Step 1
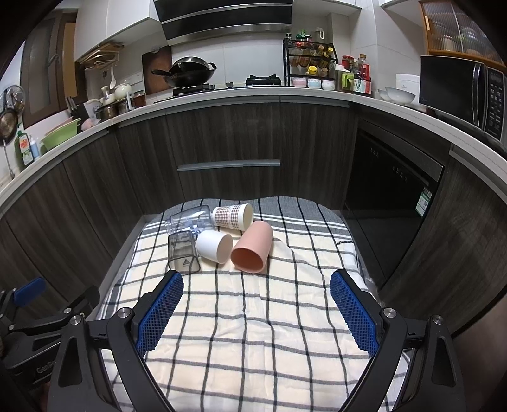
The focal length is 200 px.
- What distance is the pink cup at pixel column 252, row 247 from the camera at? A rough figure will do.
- 370 mm
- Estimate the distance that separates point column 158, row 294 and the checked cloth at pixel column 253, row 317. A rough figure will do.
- 281 mm
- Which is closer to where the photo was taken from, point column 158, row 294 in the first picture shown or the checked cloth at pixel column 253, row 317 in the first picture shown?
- point column 158, row 294 in the first picture shown
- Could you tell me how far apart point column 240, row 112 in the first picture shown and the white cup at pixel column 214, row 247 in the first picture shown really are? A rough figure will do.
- 738 mm
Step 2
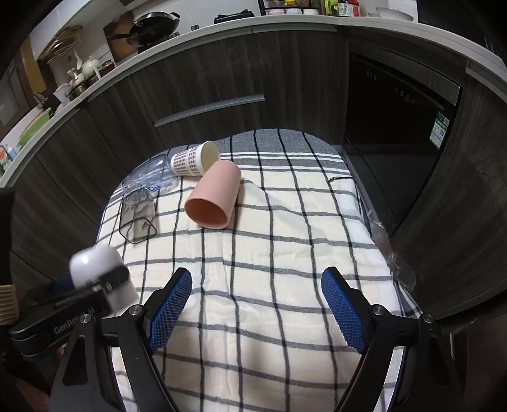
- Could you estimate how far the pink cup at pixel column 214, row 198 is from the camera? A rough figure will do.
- 269 mm
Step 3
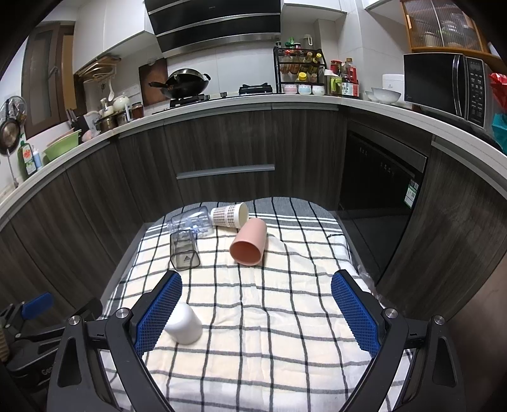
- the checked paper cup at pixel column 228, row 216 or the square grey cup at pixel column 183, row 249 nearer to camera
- the square grey cup
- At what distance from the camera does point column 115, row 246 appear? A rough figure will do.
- 964 mm
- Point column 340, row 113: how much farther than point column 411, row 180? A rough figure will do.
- 413 mm
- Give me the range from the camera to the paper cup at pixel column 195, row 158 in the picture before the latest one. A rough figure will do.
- 348 mm
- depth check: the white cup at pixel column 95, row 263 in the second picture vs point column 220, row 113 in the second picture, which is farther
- point column 220, row 113 in the second picture
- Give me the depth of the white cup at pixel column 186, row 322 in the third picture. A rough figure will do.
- 265 mm
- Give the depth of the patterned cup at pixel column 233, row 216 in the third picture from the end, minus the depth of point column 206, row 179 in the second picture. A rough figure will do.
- 181 mm
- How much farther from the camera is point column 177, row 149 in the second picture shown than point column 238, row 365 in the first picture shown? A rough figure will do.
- 256 mm
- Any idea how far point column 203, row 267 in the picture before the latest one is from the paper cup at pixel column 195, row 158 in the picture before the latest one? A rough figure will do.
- 203 mm
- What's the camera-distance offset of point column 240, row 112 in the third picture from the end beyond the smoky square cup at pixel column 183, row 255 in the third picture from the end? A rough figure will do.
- 484 mm
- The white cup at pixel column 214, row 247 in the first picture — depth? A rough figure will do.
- 392 mm
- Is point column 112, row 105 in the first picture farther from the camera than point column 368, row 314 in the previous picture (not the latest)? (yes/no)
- yes
